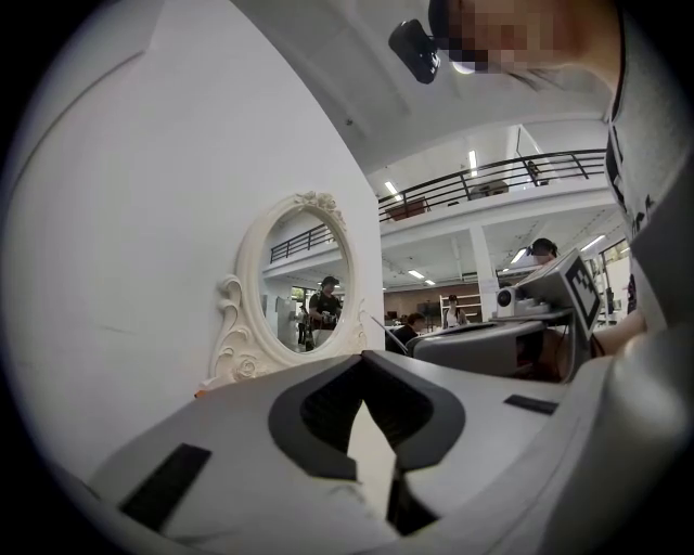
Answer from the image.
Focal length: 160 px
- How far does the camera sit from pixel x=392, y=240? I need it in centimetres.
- 319 cm.
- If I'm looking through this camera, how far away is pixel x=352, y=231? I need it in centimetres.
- 94 cm.
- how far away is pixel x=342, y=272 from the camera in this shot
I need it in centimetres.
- 81 cm.
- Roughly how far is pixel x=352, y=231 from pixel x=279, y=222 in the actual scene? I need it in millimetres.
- 490 mm.
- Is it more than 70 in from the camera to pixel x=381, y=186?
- Yes.
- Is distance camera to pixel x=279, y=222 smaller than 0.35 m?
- No.
